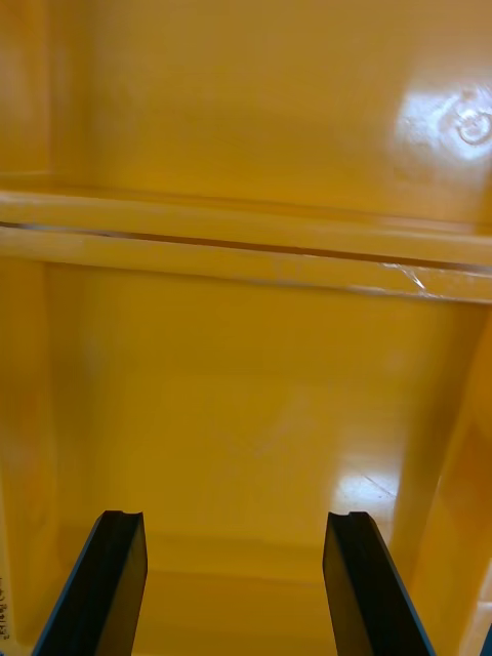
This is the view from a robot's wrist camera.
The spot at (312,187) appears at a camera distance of 9.9 inches.
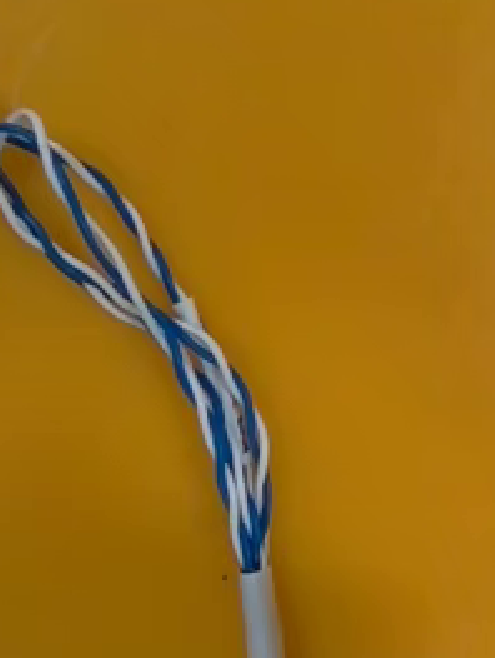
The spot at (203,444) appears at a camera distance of 5.3 inches.
